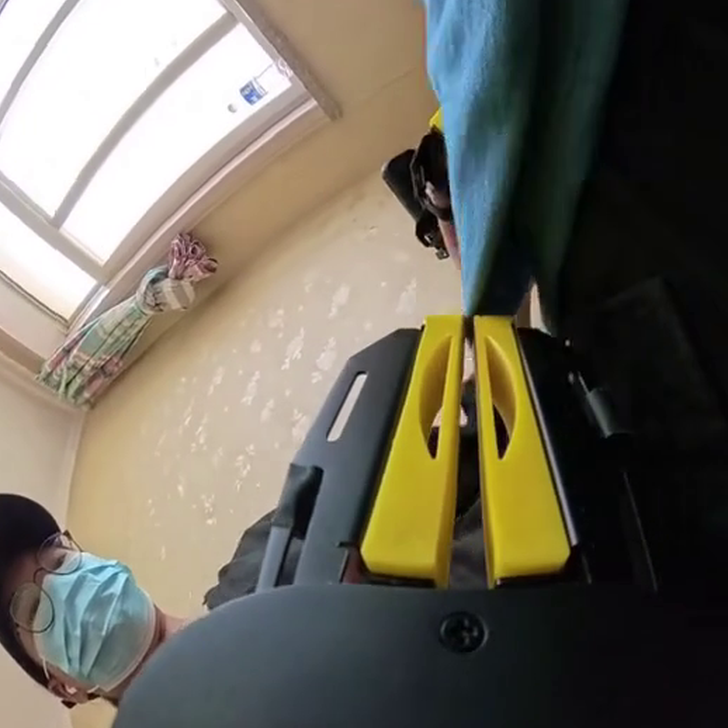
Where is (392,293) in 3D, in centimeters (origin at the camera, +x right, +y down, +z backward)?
(7.6, -19.4, -107.7)

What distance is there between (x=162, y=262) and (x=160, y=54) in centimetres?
82.6

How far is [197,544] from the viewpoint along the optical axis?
3.607ft

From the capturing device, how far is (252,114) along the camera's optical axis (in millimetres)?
1268

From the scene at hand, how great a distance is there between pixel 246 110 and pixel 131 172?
594mm

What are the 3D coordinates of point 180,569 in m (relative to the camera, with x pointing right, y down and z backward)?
(-0.592, 0.625, -1.100)

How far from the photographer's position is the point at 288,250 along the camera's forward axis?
1.52 meters

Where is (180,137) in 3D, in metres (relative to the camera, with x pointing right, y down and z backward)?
(-0.762, -0.844, -1.340)

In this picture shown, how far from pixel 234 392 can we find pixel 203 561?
1.745ft

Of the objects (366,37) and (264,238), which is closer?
(366,37)

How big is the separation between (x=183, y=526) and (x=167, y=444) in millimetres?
365

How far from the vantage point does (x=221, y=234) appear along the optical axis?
1.55 meters

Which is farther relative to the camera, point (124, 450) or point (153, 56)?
point (124, 450)

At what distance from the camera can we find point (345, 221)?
1383 mm

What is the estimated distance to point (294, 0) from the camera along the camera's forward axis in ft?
2.94

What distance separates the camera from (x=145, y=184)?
149.9 cm

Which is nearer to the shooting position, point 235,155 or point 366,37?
point 366,37

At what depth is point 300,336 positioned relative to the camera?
4.024ft

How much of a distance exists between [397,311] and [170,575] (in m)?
1.08

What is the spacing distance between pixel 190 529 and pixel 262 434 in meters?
0.40

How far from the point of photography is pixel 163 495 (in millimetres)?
1319
